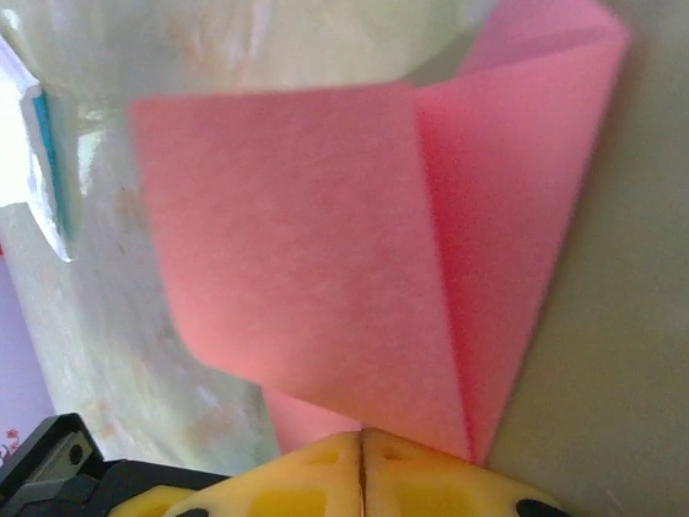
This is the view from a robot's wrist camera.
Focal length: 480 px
1. Determine whether the point at (173,362) is positioned farther from the camera than the point at (370,264).
(A) Yes (B) No
A
2. Check whether the distance from the camera to the point at (436,408) is below 3.3cm.
(A) No (B) Yes
A
3. please estimate depth for the point at (280,120)
(A) 13.3cm (B) 6.8cm
B
4. Find which of the point at (54,70) and the point at (264,54) lies farther from the camera.
(A) the point at (264,54) (B) the point at (54,70)
B
5. Guess how far the point at (246,456) is from the lens.
(A) 9.9cm (B) 14.9cm (C) 6.6cm (D) 4.3cm
B
